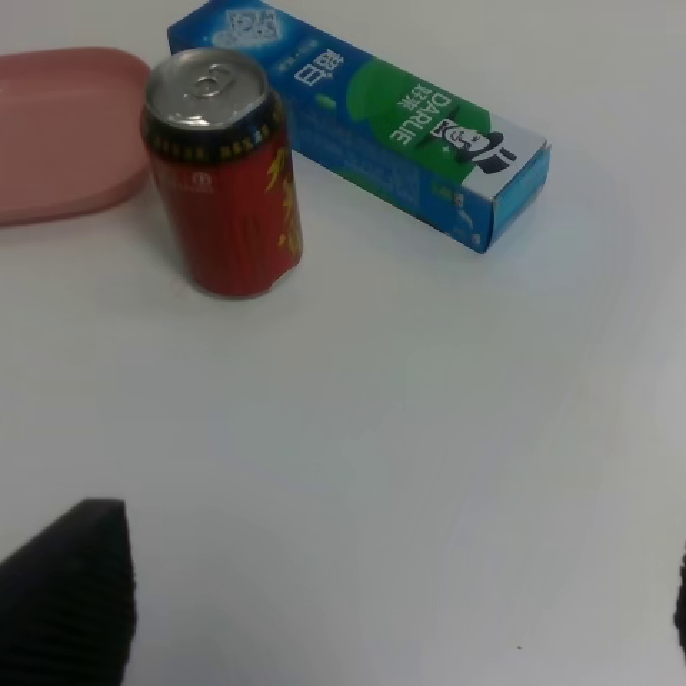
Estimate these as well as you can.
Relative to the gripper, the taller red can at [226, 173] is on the left.
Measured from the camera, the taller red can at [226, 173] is 39.0 cm away.
